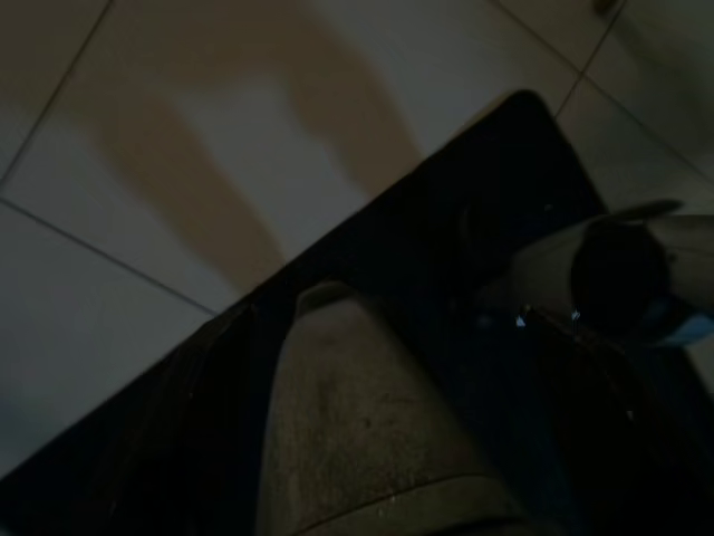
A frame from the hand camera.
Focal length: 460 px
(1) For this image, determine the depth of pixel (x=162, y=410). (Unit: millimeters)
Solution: About 70 millimeters from the camera.
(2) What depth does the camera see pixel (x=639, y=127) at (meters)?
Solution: 0.664 meters or so.
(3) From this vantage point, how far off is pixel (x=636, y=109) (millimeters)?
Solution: It's roughly 657 millimeters from the lens.
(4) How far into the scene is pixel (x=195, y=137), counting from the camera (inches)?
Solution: About 21.9 inches from the camera.
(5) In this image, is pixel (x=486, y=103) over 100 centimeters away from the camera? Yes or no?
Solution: No
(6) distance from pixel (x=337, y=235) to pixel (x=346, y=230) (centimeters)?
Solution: Somewhere around 1.3 centimeters.
